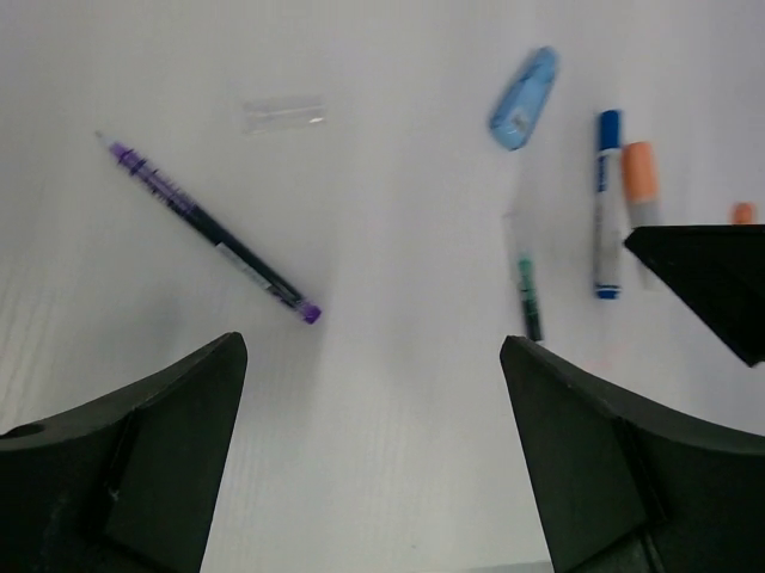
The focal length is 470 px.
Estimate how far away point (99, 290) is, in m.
0.19
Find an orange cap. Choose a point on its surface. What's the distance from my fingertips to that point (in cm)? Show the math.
Where the fingertips would meet: at (378, 351), depth ≈ 14.9 cm
Orange cap: at (638, 167), depth ≈ 35.6 cm
Ahead = object depth − fingertip depth = 35.6 − 14.9 = 20.7 cm
Right of the fingertips ≈ 19.8 cm
Down from the fingertips ≈ -11.4 cm
Total distance = √(ahead² + right² + down²) = √(20.7² + 19.8² + (-11.4)²) = 30.8 cm
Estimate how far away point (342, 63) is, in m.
0.25
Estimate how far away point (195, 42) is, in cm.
21.3
